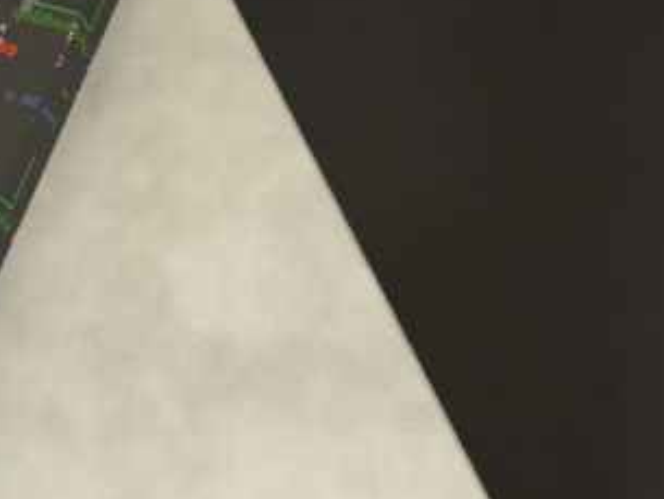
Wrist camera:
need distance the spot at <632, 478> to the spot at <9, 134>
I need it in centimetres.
Around 90.6 cm, point to point.
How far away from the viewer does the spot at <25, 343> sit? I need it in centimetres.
Estimated at 36.1 cm.
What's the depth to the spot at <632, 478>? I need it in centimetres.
The depth is 106.2 cm.
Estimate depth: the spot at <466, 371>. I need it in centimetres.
That's 110.6 cm.
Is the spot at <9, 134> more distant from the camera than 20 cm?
Yes
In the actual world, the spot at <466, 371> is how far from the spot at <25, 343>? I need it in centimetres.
Straight line: 80.9 cm.
